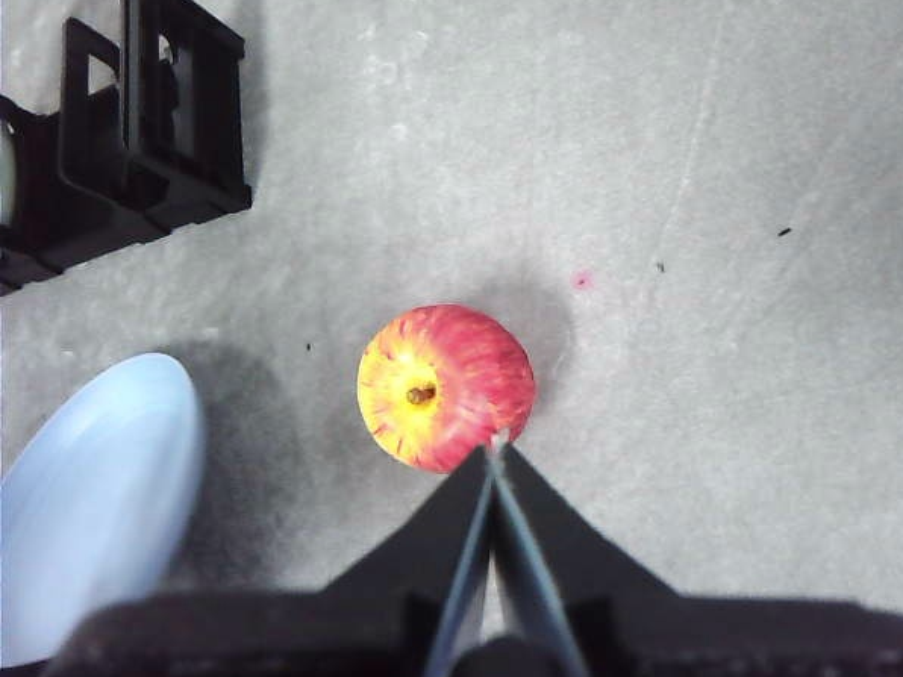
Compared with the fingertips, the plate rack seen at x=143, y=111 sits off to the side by 18.4 centimetres left.
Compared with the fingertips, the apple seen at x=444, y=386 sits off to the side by 2.1 centimetres left.
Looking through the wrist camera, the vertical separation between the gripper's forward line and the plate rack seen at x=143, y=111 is 4.9 centimetres up.
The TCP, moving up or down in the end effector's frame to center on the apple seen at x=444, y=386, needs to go 4.9 centimetres down.
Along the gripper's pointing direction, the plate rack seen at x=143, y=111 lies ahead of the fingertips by 26.1 centimetres.
